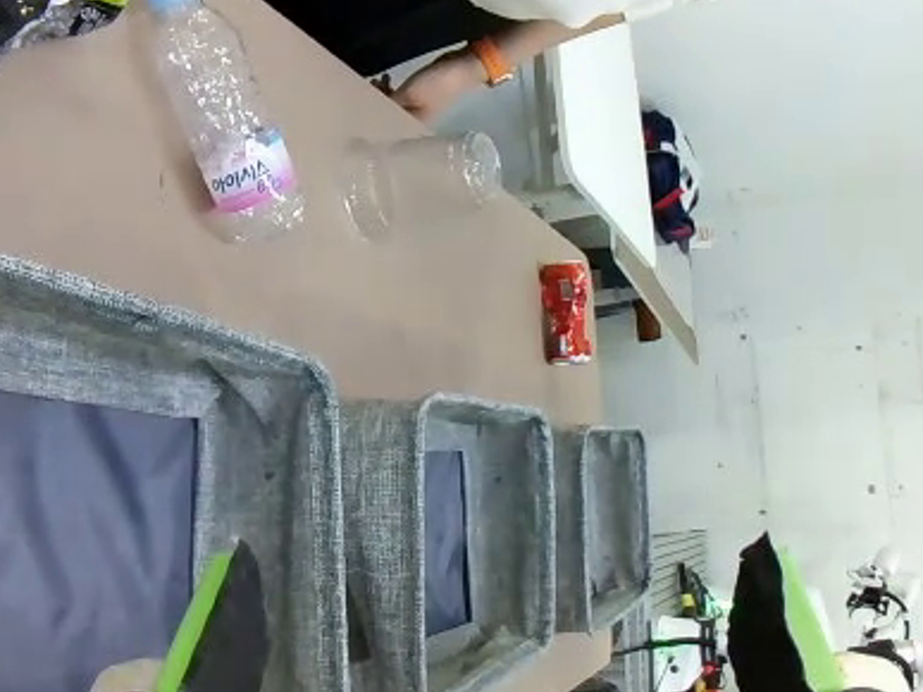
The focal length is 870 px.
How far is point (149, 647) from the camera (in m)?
0.417
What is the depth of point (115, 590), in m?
0.404
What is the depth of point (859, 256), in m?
3.405
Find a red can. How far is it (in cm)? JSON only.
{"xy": [564, 280], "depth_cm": 106.2}
